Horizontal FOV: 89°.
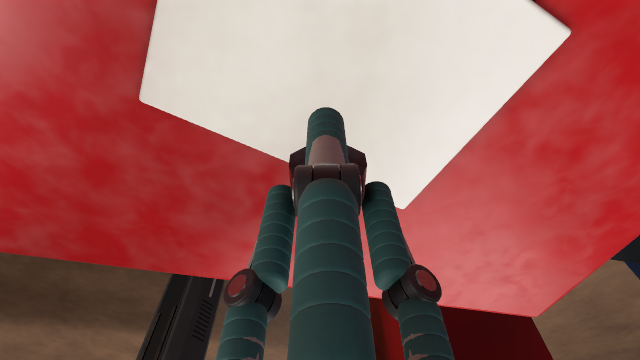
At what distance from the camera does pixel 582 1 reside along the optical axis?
0.238 meters

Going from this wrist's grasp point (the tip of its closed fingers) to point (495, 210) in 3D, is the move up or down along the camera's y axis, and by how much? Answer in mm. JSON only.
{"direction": "down", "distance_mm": 30}

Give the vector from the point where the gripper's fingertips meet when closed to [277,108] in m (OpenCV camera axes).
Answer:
(-0.040, -0.066, 0.150)

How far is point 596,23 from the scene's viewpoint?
247 mm

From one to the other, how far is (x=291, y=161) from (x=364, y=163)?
29 mm

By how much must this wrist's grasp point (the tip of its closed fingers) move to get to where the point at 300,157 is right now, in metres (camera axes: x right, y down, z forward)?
(-0.011, -0.013, -0.003)

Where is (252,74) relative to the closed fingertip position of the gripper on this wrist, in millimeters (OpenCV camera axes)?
(-58, -89, 131)

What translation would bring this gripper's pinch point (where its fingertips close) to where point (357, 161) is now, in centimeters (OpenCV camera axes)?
(1.1, -1.1, -0.4)

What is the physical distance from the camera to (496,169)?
33.4 cm

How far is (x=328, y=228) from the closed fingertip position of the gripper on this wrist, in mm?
70

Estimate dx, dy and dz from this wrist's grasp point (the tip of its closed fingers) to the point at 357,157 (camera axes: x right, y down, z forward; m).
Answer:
(0.012, -0.013, -0.002)

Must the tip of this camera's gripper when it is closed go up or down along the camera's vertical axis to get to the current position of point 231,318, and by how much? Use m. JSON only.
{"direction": "down", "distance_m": 0.039}

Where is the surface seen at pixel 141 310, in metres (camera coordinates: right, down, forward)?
(-1.164, 0.851, 2.140)

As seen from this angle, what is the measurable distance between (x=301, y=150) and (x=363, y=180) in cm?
2.8

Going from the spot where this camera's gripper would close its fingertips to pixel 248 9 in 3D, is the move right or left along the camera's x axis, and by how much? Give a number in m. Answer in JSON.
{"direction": "left", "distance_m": 0.054}

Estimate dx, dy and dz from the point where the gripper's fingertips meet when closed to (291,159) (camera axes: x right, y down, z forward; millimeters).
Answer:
(-15, -12, 0)

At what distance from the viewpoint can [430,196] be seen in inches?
14.06

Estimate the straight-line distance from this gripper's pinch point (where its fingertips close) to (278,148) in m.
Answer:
0.184

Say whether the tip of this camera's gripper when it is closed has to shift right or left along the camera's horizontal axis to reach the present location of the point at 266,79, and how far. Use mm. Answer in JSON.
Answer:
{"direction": "left", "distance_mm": 47}
